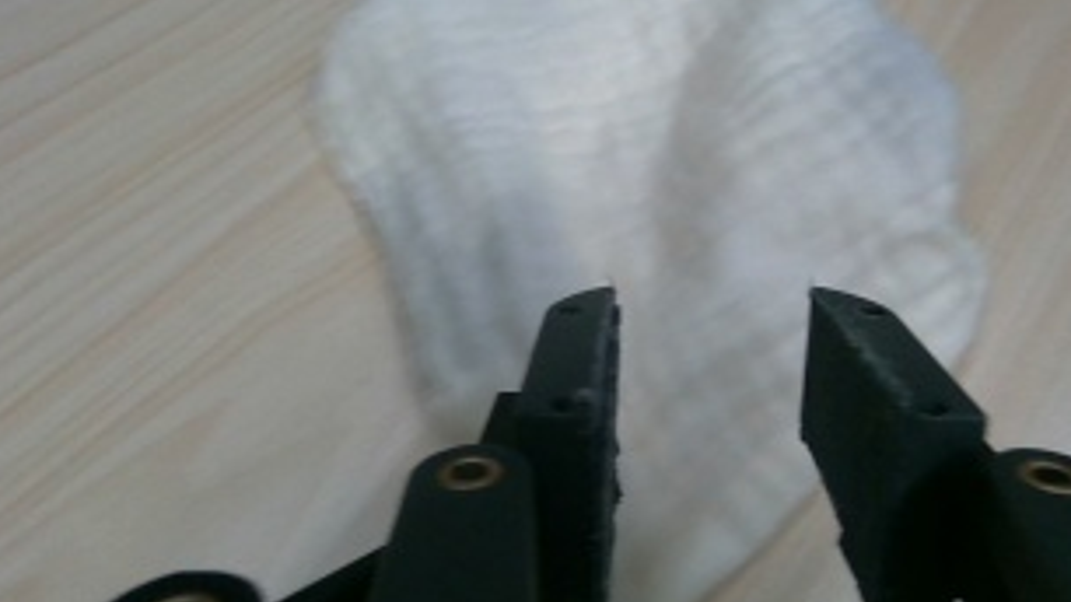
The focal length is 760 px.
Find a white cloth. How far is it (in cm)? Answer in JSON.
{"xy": [635, 103], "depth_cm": 19.3}
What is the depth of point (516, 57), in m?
0.20
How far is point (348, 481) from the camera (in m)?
0.14
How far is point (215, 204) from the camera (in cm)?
17.2
